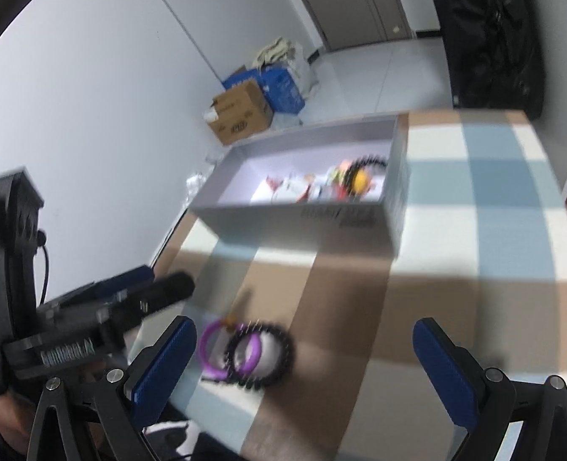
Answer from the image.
Compared with the surface at [124, 203], is the surface at [401, 238] closer to the camera? Yes or no? Yes
How much farther off is the surface at [161, 103] than the surface at [431, 269]? (in centimeters) No need to be exact. Answer in a sentence. The surface at [161, 103] is farther from the camera than the surface at [431, 269] by 83 cm.
Depth-wise, which is further back, the surface at [380, 71] or the surface at [202, 193]? Answer in a sentence. Of the surface at [380, 71] and the surface at [202, 193], the one sitting further away is the surface at [380, 71].
please estimate depth for the surface at [353, 369]
(in centimeters) No need to be exact. Answer in a sentence. The surface at [353, 369] sits 14 cm from the camera.
Give me the direct distance from the surface at [401, 238] to the surface at [202, 193]. (in centimeters) No need to be exact. Answer in a sentence. The surface at [401, 238] and the surface at [202, 193] are 19 cm apart.
Give the 3D distance separating the surface at [124, 203] and the surface at [161, 103]. (in centimeters) No need to be exact. Answer in a sentence. Taking depth into account, the surface at [124, 203] and the surface at [161, 103] are 48 cm apart.
